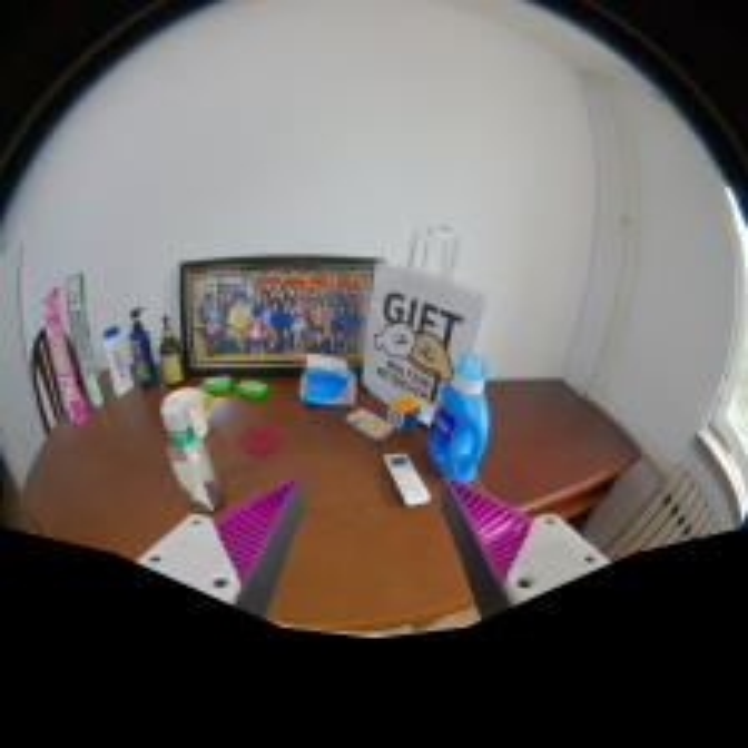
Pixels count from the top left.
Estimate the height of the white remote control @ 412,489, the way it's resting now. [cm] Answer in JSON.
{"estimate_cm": 2.3}
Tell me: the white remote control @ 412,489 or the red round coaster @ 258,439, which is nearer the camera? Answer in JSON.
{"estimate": "white remote control"}
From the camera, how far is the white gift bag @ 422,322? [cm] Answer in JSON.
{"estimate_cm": 62.4}
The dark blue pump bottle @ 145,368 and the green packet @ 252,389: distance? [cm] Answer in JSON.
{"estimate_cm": 35.0}
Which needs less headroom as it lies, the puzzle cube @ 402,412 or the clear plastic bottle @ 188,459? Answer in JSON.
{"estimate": "puzzle cube"}
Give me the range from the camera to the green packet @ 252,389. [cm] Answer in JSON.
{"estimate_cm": 71.2}
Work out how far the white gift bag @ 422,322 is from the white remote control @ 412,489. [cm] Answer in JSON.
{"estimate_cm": 34.7}
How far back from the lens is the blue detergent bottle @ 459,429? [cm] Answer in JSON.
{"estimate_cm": 50.0}
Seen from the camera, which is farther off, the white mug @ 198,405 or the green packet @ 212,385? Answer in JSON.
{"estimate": "green packet"}
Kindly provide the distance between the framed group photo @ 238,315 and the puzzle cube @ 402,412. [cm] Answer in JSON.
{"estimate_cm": 52.6}
